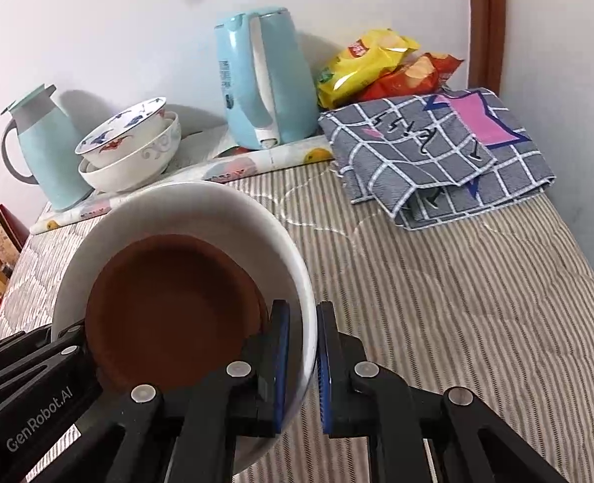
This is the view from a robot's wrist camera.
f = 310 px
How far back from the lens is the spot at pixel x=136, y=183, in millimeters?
Approx. 417 mm.
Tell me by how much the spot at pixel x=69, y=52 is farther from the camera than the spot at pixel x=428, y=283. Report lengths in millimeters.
Approx. 105 mm.
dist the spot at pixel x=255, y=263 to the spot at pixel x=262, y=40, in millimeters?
Approx. 326 mm.
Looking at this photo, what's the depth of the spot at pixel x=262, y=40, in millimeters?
Approx. 325 mm.
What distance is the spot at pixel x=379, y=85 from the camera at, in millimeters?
Approx. 405 mm.
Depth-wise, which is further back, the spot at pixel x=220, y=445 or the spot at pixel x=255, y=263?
The spot at pixel x=255, y=263.
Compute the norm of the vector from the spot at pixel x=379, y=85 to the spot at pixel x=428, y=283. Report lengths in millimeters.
Approx. 304 mm.
